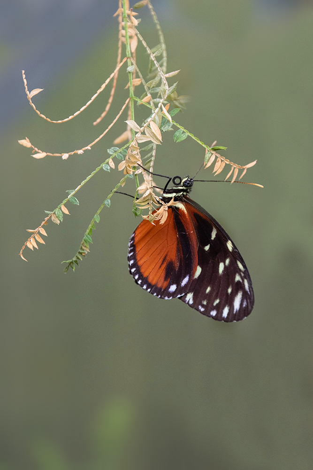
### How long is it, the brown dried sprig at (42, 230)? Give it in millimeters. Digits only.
23

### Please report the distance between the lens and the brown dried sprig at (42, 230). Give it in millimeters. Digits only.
150

